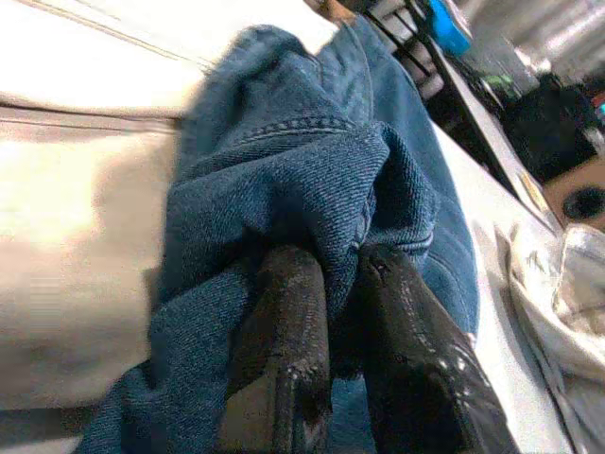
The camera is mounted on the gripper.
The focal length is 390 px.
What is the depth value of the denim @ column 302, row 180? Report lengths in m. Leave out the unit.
0.089

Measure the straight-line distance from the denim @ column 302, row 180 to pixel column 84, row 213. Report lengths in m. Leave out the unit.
0.083

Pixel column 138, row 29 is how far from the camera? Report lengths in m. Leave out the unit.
0.166

